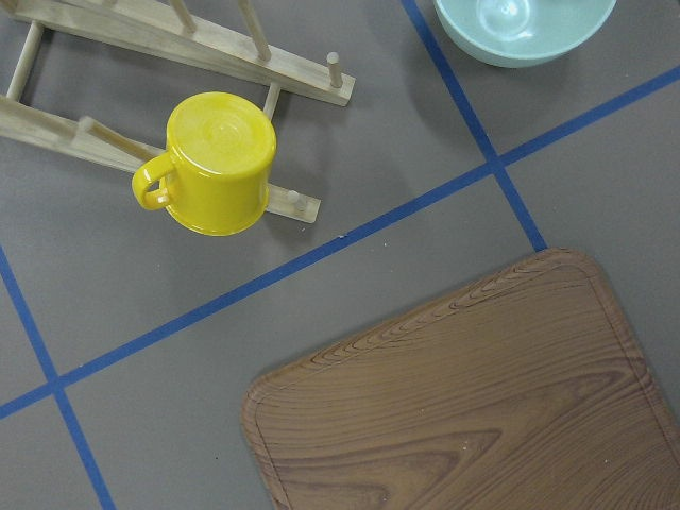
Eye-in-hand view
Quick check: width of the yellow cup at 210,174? Around 68 millimeters.
